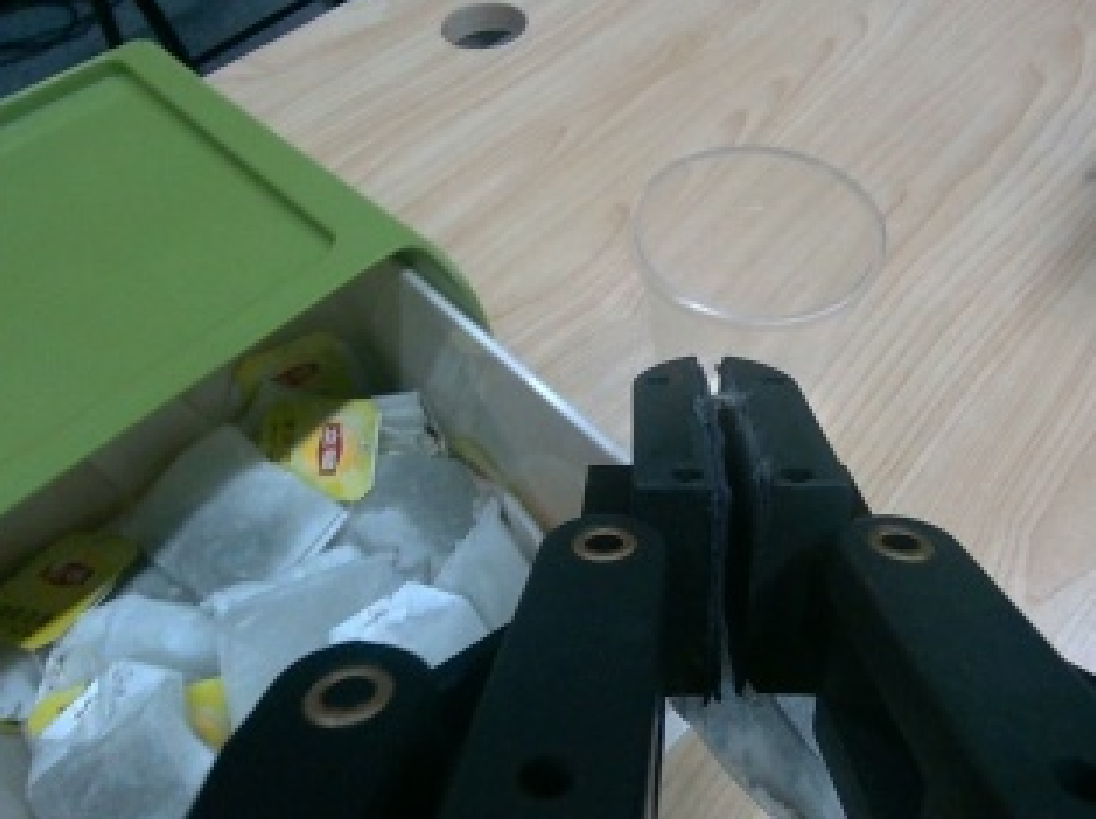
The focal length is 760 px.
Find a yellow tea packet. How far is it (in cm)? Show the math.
Pixel: (320, 432)
Edge pixels: (264, 449), (376, 449)
Span in pixels = 376 − 264 = 112 px
Actual span ≈ 2.9 cm
Depth = focal length × actual span / span in pixels = 760 × 2.9 / 112 = 19.7 cm
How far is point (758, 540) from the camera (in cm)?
8.0
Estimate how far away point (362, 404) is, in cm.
21.0
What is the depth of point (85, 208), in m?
0.17
